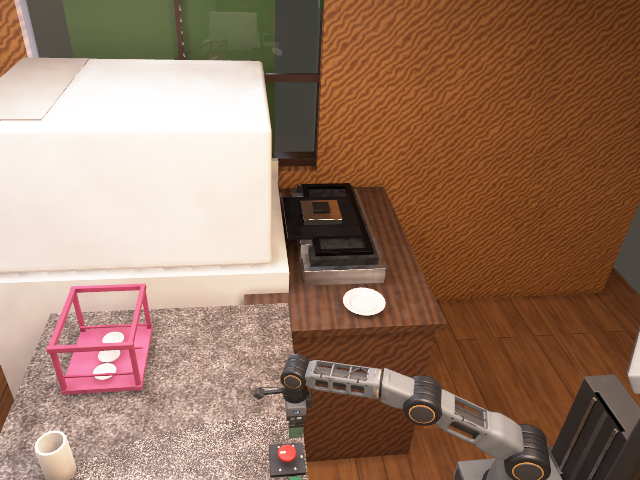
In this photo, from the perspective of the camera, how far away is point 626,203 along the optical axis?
11.553ft

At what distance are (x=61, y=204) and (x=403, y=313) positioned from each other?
1.407 meters

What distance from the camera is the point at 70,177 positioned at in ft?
6.599

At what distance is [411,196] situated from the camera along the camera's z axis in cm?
329.0

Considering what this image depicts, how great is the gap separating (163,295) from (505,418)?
1447 mm

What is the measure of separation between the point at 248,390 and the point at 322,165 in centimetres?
154.6

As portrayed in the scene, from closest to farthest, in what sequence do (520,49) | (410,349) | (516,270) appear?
(410,349) → (520,49) → (516,270)

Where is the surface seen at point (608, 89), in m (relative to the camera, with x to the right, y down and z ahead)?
(1.603, -0.836, 3.063)

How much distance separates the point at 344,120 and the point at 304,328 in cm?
127.9

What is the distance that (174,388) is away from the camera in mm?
1894

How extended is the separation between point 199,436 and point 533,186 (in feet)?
8.268

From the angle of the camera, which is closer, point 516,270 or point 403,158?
point 403,158

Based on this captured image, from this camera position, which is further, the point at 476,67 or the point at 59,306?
the point at 476,67

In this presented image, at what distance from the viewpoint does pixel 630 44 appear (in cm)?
293.3

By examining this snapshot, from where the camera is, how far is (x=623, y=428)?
1345 millimetres

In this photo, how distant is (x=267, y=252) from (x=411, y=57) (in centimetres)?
131.2

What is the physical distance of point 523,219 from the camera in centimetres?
349.0

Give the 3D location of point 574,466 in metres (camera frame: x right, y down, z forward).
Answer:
(0.709, 0.631, 1.536)

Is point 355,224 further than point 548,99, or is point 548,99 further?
point 548,99

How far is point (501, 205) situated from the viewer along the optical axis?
3409 millimetres

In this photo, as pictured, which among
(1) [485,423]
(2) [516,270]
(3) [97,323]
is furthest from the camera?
(2) [516,270]

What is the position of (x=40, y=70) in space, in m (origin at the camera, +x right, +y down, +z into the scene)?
(-1.214, -0.736, 2.394)

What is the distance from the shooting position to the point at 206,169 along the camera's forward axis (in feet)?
6.761
